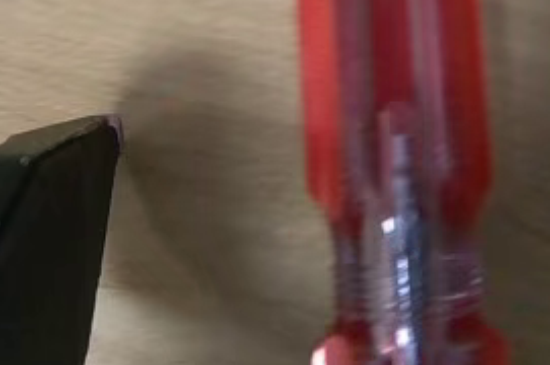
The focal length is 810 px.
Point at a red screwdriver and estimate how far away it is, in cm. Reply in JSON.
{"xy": [408, 357], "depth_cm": 8.6}
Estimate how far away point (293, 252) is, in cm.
10.3
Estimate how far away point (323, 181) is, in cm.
9.3
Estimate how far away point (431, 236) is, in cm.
8.9
